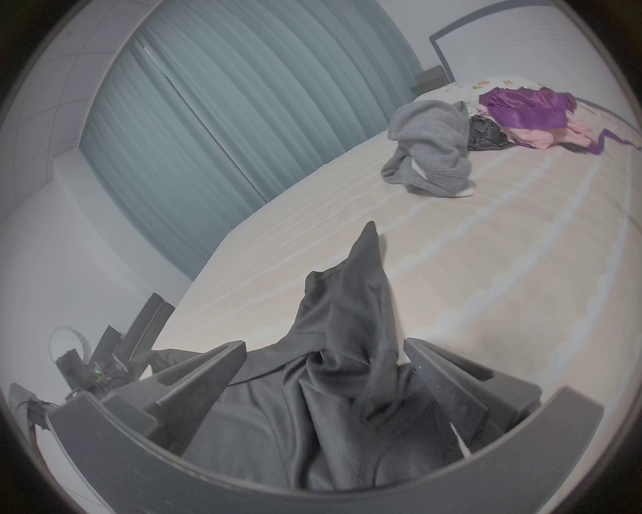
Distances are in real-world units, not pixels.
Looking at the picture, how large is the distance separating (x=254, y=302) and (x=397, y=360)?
0.250 m

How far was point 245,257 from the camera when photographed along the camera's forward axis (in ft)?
1.698

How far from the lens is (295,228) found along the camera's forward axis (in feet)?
1.442

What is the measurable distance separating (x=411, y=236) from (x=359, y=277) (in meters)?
0.085

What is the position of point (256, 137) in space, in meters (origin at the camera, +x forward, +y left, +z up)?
(1.120, 0.491, 0.919)

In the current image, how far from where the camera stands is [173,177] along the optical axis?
1.228m

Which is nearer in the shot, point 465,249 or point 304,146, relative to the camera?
point 465,249

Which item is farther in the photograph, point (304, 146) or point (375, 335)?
point (304, 146)

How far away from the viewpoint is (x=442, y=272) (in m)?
0.142

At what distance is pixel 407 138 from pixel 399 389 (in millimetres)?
327

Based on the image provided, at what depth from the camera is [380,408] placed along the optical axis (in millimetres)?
87

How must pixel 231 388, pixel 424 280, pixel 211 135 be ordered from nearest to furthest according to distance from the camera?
pixel 424 280 → pixel 231 388 → pixel 211 135

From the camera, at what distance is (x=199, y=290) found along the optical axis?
0.604 m

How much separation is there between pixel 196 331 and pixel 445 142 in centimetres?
62.0

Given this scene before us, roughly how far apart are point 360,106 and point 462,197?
1.317 m

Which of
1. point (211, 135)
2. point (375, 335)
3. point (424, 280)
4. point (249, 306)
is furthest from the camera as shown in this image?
point (211, 135)

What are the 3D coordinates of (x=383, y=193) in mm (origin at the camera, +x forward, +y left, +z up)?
(306, -120, 121)

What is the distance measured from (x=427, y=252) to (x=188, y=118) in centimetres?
180.7

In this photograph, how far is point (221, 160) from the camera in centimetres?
120.1

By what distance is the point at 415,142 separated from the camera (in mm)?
222

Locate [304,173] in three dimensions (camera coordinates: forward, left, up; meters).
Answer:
(1.316, 0.126, 0.677)

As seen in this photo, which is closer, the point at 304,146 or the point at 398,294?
the point at 398,294

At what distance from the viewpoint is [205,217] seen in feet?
4.962
